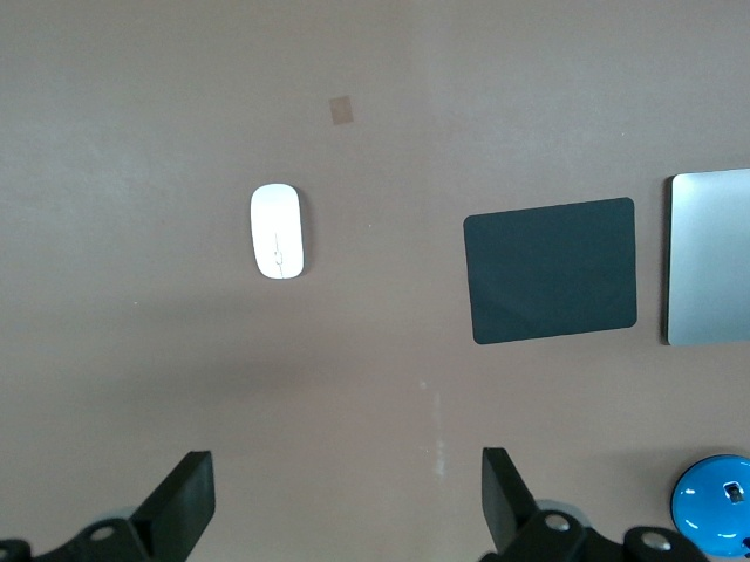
(1) How far the fingers are from the white mouse at (274, 201)? I need it in cm. Answer in JSON.
Solution: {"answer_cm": 42.0}
